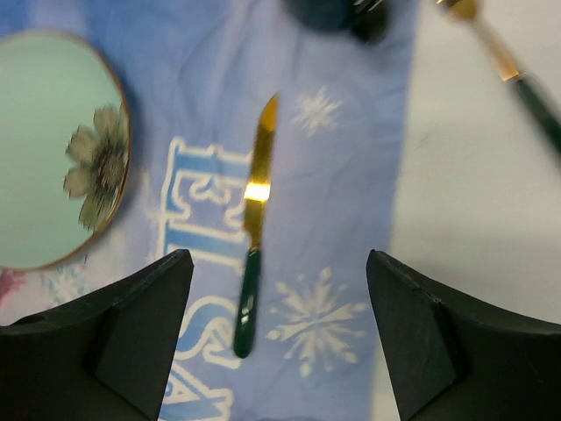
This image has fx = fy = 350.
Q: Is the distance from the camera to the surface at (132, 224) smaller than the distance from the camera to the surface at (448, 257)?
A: No.
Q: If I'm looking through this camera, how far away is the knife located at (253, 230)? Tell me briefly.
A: Roughly 25.7 centimetres.
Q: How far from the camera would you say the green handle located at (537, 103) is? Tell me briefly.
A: Maybe 22.2 centimetres.
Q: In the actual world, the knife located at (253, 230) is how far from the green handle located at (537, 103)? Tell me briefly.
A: Approximately 20.8 centimetres.
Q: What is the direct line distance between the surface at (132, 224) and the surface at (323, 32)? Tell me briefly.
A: Straight line: 20.8 centimetres.
